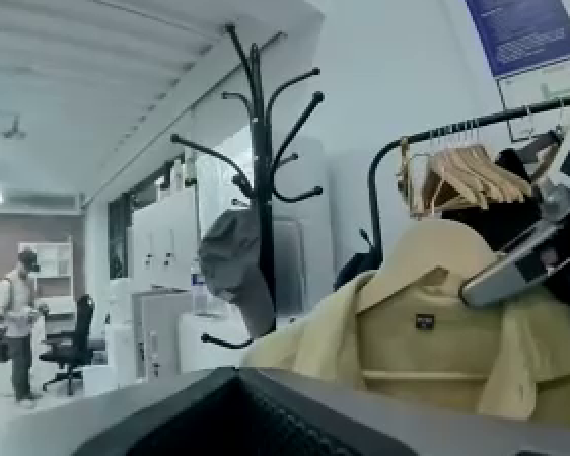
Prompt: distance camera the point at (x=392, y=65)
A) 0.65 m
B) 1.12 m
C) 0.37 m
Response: B) 1.12 m

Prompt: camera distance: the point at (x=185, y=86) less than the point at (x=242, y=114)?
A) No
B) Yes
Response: A) No

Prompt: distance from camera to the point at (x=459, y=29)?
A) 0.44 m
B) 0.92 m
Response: B) 0.92 m

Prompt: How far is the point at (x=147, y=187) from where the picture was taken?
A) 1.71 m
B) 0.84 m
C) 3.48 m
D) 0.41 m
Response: C) 3.48 m

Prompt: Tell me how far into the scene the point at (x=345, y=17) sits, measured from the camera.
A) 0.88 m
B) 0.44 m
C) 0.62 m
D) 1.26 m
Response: D) 1.26 m

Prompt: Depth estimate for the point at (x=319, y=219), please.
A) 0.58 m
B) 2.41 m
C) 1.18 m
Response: C) 1.18 m

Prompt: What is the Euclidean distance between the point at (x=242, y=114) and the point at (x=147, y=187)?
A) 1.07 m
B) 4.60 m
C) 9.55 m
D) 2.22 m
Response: D) 2.22 m

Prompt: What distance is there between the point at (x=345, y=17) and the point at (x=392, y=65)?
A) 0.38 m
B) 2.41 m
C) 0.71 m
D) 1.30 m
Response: A) 0.38 m

